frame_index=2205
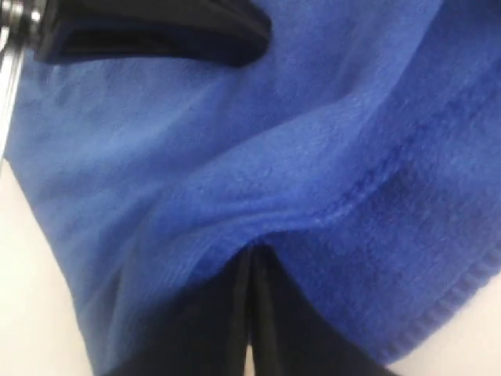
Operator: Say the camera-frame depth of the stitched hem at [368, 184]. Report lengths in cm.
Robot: ~11.6 centimetres
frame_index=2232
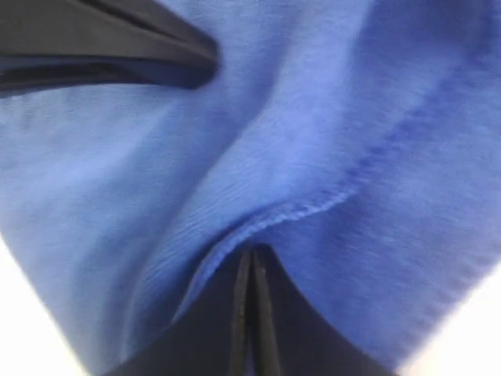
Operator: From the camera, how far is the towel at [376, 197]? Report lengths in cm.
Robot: ~11.0 centimetres
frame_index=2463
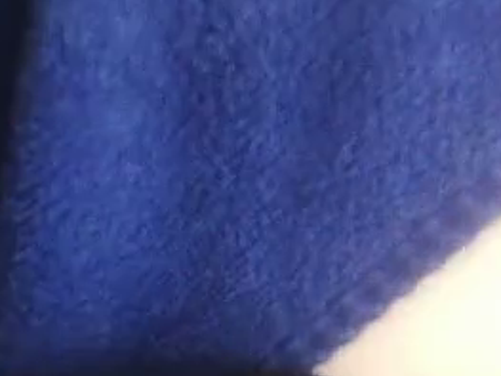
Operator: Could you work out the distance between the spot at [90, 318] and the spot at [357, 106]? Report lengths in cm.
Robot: ~4.1 centimetres
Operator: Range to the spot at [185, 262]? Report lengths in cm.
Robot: ~11.3 centimetres
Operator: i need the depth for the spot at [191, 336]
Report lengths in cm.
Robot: ~11.4 centimetres
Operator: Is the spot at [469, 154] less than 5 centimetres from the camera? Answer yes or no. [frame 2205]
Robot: no
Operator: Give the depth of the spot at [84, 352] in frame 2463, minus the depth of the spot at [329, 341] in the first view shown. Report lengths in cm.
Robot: 4.5 centimetres
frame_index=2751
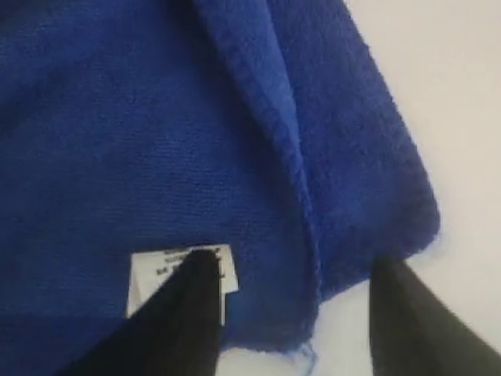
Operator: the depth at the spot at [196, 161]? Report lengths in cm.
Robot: ~16.7 centimetres
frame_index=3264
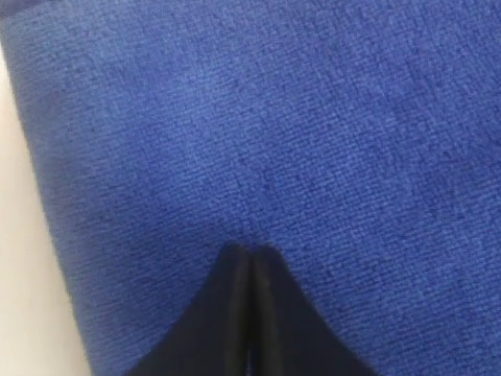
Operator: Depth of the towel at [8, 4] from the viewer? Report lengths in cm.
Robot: ~12.3 centimetres
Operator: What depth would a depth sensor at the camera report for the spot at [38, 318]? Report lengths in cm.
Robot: ~13.6 centimetres
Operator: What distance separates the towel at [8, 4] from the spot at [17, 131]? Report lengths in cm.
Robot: ~3.3 centimetres
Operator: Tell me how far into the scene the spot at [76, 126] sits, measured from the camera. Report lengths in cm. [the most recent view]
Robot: ~12.0 centimetres
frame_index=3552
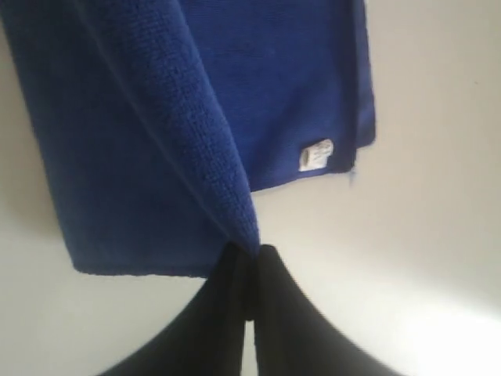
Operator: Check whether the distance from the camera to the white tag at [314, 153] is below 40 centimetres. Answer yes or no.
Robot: yes
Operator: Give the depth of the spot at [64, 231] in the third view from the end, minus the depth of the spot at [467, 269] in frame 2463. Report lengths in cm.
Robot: 4.7 centimetres
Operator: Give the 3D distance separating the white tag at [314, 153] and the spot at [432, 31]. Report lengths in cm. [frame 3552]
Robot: ~16.9 centimetres
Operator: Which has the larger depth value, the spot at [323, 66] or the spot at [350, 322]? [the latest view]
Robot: the spot at [350, 322]
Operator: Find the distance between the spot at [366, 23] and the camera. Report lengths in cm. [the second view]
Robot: ~10.5 centimetres
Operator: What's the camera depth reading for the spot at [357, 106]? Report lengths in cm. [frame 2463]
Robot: ~10.8 centimetres
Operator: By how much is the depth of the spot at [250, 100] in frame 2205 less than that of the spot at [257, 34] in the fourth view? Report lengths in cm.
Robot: 3.0 centimetres
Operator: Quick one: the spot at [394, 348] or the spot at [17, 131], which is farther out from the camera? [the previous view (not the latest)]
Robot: the spot at [17, 131]
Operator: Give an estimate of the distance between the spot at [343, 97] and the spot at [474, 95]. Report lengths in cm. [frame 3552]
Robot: ~18.4 centimetres
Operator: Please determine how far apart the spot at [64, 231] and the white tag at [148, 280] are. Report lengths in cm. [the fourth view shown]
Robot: ~2.8 centimetres
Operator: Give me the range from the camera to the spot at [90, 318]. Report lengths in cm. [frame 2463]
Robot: ~11.3 centimetres
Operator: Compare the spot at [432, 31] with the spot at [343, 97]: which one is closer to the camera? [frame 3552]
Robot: the spot at [343, 97]
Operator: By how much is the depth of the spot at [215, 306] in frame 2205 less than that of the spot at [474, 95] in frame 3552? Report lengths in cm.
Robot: 30.6 centimetres
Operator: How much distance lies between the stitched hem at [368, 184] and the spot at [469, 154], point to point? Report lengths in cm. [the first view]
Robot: ~2.8 centimetres
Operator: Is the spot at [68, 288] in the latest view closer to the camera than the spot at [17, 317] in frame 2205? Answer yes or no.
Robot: yes
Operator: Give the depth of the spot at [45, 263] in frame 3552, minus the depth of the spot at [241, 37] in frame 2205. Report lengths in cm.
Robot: 6.6 centimetres
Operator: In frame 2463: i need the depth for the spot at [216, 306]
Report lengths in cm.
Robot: ~11.3 centimetres
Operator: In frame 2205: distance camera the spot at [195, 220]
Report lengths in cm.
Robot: ~10.8 centimetres
